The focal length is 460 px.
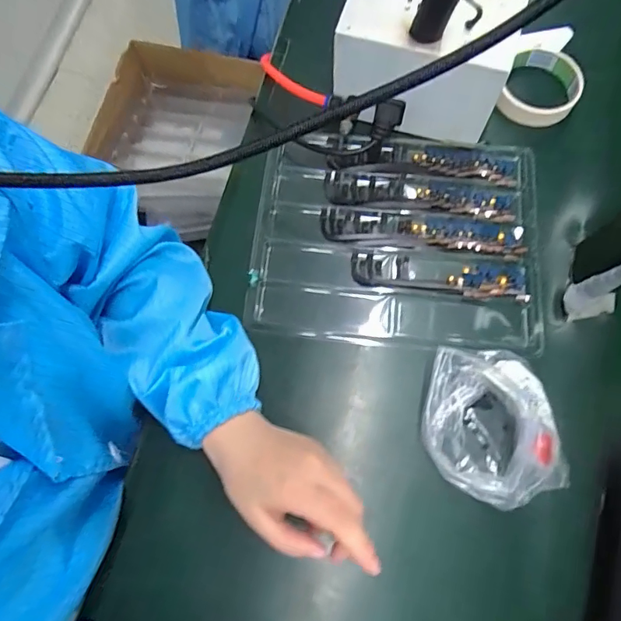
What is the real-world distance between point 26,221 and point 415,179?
1.138 ft

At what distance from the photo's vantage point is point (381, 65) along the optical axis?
0.428 m

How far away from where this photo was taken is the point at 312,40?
2.023 feet

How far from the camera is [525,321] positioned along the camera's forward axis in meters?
0.434

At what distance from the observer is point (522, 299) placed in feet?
1.415

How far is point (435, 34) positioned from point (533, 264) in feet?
0.731

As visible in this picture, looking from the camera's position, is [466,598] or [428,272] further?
[428,272]

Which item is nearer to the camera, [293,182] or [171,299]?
[171,299]

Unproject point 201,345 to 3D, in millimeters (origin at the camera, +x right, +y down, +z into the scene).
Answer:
(-85, 28, 360)

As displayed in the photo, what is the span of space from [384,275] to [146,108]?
2.080 feet

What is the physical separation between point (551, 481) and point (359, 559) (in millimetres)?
188

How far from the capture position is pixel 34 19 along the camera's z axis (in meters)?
0.477

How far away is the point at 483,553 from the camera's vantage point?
1.233 ft

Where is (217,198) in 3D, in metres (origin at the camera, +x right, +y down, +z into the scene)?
(-0.144, -0.174, 0.717)

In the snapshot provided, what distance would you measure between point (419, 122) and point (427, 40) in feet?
0.278

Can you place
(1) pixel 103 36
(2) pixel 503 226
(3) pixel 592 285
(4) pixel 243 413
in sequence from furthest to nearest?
1. (1) pixel 103 36
2. (2) pixel 503 226
3. (3) pixel 592 285
4. (4) pixel 243 413

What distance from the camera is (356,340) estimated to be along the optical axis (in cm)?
42.7

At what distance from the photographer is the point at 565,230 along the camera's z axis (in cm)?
45.4

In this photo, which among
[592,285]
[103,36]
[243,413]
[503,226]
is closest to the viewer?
[243,413]

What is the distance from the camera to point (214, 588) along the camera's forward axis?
1.239 feet

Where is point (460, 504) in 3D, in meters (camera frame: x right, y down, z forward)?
(0.127, 0.164, 0.391)

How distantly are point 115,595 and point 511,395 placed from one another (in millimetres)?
354

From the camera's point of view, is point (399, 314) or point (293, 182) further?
point (293, 182)
